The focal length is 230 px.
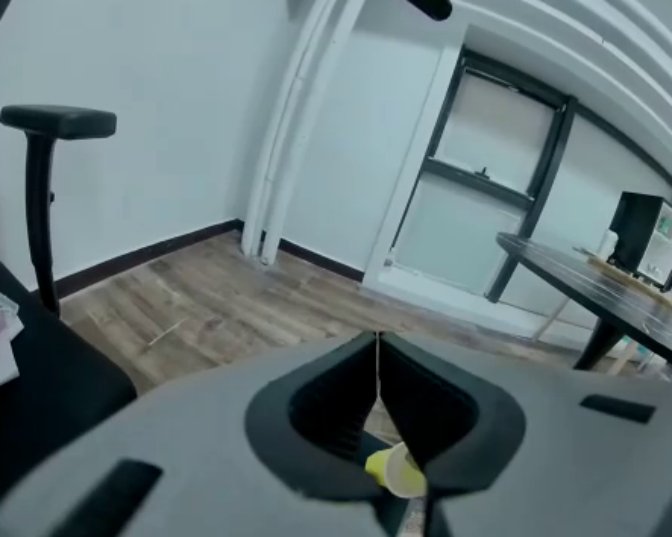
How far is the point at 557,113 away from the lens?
0.886 meters

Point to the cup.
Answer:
[395,471]

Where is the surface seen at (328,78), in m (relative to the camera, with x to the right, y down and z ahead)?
(-0.073, -0.958, 0.915)

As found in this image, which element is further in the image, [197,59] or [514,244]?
[197,59]

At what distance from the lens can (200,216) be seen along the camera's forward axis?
50.99 inches

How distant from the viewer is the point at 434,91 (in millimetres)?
925

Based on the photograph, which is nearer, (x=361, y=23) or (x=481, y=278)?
(x=361, y=23)

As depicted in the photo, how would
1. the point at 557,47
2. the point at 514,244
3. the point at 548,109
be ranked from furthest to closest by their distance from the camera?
the point at 548,109 > the point at 557,47 > the point at 514,244

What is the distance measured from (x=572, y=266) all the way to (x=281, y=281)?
1281 millimetres

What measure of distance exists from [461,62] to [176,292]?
211.2 cm

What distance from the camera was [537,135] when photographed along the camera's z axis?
3.374 ft

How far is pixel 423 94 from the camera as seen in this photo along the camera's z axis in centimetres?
95.0

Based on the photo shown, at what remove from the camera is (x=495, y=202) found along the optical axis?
4.284ft

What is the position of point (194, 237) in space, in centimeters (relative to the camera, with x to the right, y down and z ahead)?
(-86.5, -15.8, 131.1)

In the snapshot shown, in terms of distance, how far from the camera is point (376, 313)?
128.7 cm

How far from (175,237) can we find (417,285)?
1.522 metres

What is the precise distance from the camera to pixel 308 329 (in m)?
1.056

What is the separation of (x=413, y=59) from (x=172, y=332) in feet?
5.703
